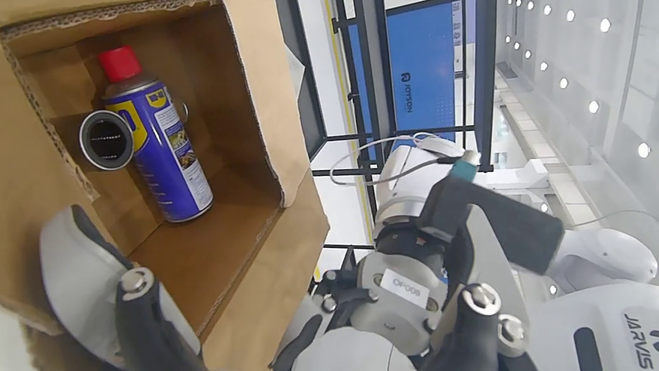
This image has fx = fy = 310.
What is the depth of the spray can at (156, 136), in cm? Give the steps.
True size ≈ 19.3 cm
Edge pixels: (111, 50), (197, 215)
Apparent size = sqrt((197 - 111)^2 + (215 - 50)^2) = 186 px
Distance from the camera = focal length * true size / apparent size = 310 * 19.3 / 186 = 32.2 cm
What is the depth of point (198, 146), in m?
0.465
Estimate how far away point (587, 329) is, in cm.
36.4
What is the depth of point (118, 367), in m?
0.078
